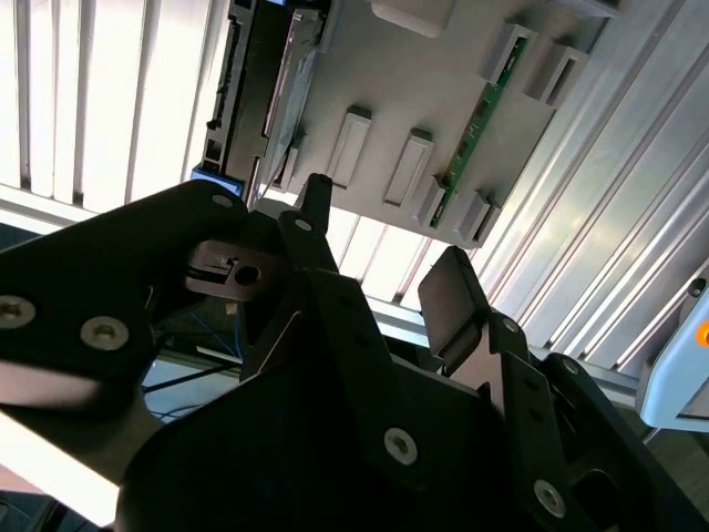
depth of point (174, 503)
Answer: 52 mm.
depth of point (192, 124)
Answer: 318 mm.
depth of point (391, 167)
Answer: 323 mm.
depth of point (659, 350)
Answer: 416 mm.
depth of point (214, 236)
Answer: 100 mm.
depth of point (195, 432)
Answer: 61 mm.
